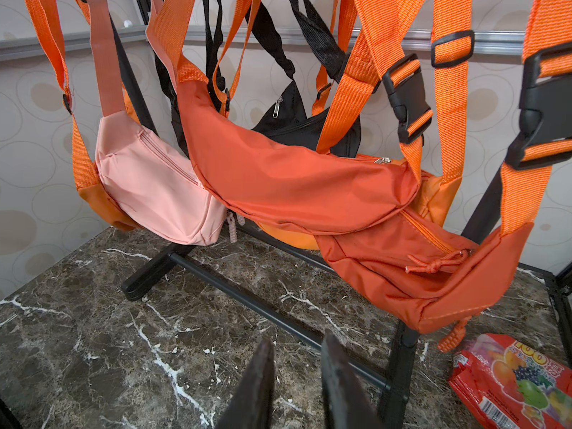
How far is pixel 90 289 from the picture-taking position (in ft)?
1.938

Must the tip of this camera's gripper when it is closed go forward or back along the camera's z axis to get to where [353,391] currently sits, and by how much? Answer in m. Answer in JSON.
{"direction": "back", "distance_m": 0.030}

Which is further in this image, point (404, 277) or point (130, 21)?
point (130, 21)

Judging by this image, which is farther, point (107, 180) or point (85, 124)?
point (85, 124)

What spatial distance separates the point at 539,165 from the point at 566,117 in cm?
2.6

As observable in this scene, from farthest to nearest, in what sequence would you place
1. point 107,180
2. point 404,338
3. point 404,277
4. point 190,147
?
point 404,338
point 107,180
point 190,147
point 404,277

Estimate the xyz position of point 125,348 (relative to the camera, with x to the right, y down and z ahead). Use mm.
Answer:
(-313, 244, 486)

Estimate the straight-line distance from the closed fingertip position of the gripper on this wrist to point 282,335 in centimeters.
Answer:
42.6

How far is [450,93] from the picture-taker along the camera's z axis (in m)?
0.196

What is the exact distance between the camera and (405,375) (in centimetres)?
39.1

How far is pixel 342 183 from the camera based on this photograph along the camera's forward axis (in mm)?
250

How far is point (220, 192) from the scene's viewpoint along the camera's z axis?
304 millimetres

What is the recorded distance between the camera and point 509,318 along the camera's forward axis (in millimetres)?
476

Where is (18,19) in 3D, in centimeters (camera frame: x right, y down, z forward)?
(-56.2, -38.1, 52.8)

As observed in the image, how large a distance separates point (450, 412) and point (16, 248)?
99.2 cm

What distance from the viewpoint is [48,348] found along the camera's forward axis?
1.636 feet

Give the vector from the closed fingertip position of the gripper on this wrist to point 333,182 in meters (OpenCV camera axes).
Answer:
(0.045, -0.082, 0.156)

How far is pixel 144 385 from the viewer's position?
0.439 m

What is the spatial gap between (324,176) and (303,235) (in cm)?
7.1

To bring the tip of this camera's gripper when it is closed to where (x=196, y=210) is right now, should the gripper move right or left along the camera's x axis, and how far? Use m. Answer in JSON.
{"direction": "left", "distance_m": 0.138}

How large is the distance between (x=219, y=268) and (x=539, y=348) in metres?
0.682

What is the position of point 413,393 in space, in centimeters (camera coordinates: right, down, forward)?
(21.9, 28.4, 40.0)

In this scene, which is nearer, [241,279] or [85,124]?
[241,279]

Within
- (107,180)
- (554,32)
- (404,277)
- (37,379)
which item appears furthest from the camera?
(37,379)

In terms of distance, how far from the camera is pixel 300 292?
551 millimetres

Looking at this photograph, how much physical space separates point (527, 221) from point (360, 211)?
12.6 cm

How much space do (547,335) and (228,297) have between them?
65.3cm
